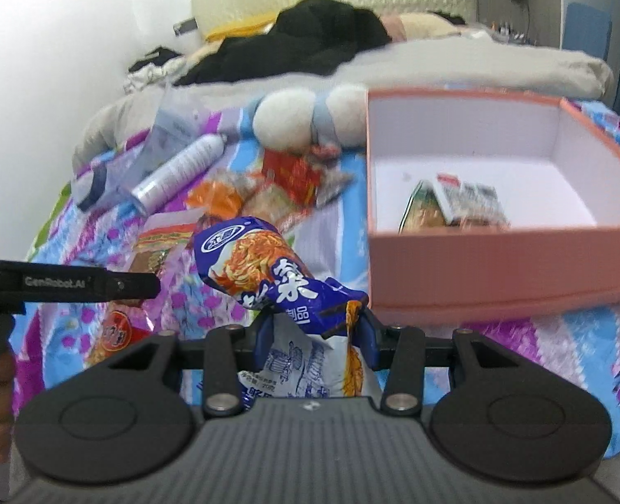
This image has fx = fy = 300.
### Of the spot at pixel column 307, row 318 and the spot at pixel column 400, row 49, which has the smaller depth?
The spot at pixel column 307, row 318 is closer to the camera.

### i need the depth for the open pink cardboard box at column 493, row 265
I'd say 0.192 m.

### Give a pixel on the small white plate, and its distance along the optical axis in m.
I don't see any small white plate in this image.

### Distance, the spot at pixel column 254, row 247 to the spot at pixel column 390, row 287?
roughly 0.125 m

